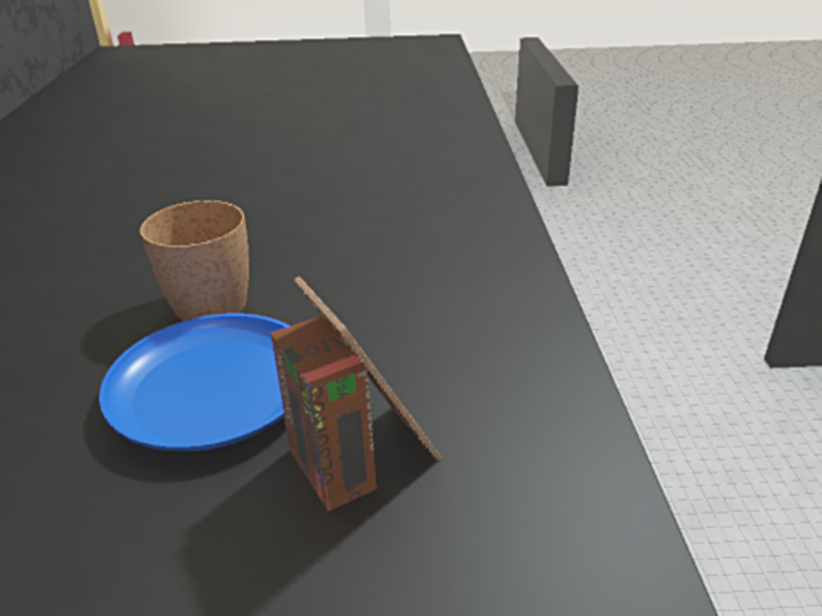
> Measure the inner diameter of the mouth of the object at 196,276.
8.7 centimeters
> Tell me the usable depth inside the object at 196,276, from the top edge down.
8.3 centimeters
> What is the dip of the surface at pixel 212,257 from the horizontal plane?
88°
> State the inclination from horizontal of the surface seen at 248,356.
0°
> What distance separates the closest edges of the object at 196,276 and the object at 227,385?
1.2 centimeters
